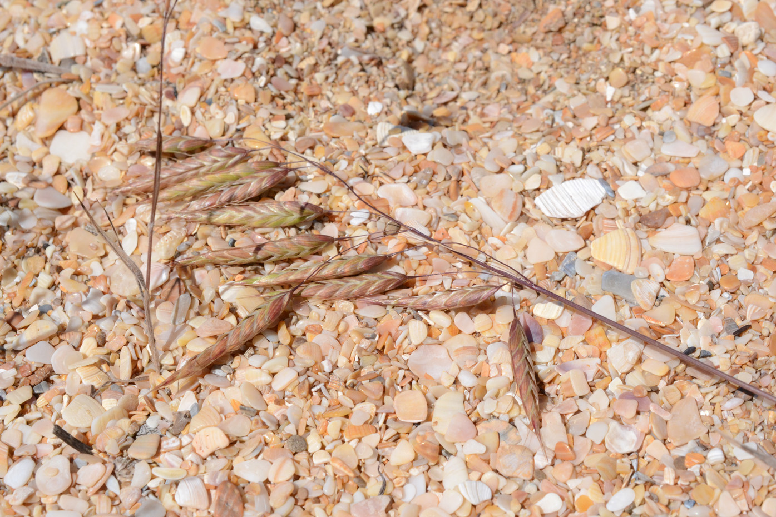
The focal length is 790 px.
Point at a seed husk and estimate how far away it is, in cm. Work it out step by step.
Position in the image: (262, 252)
Edges: (178, 263), (335, 239)
Apparent span = sqrt((335 - 178)^2 + (263 - 239)^2) = 159 px
True span: about 2.4 cm
Distance = focal length * true span / apparent span = 790 * 2.4 / 159 = 11.9 cm
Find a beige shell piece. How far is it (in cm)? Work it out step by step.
Position in the image: (571, 198)
Edges: (538, 207), (604, 188)
Apparent span = sqrt((604 - 538)^2 + (207 - 188)^2) = 69 px
True span: about 1.1 cm
Distance = focal length * true span / apparent span = 790 * 1.1 / 69 = 12.6 cm
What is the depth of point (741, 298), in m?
0.119
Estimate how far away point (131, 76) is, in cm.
14.6
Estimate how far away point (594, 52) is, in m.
0.149
